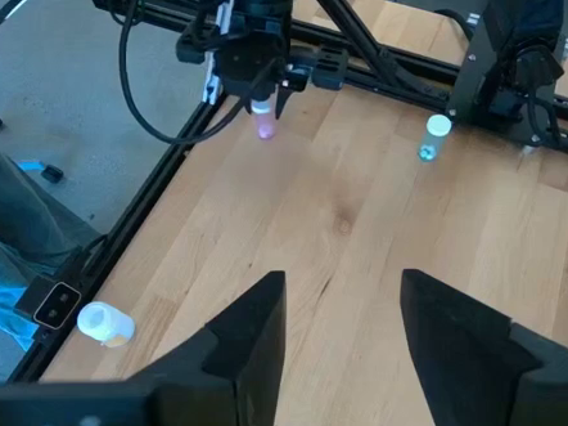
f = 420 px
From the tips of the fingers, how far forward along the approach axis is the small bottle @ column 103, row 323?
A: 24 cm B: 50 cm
A
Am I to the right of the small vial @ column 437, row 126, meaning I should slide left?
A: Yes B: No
B
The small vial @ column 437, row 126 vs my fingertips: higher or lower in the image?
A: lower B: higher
B
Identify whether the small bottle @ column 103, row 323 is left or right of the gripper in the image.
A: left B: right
A
